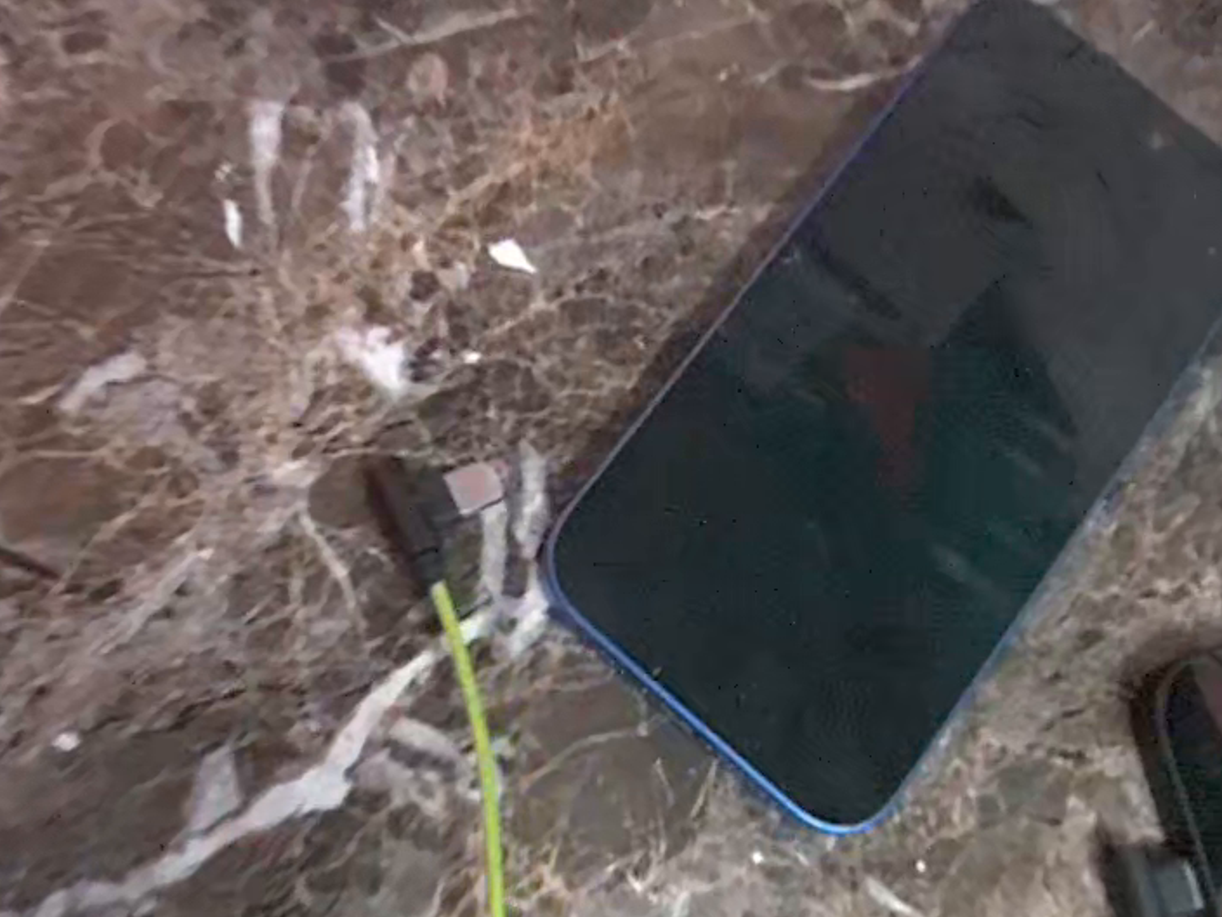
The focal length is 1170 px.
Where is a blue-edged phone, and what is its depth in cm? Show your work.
Location: (801, 554)
Opposite edges: (752, 280), (1073, 534)
Apparent size = √((1073 − 752)² + (534 − 280)²) = 409 px
Actual size ≈ 7.0 cm
Depth = focal length × actual size ÷ apparent size = 1170 × 7.0 ÷ 409 = 20.0 cm
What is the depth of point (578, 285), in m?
0.214
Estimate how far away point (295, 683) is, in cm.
19.3
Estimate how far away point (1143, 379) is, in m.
0.210
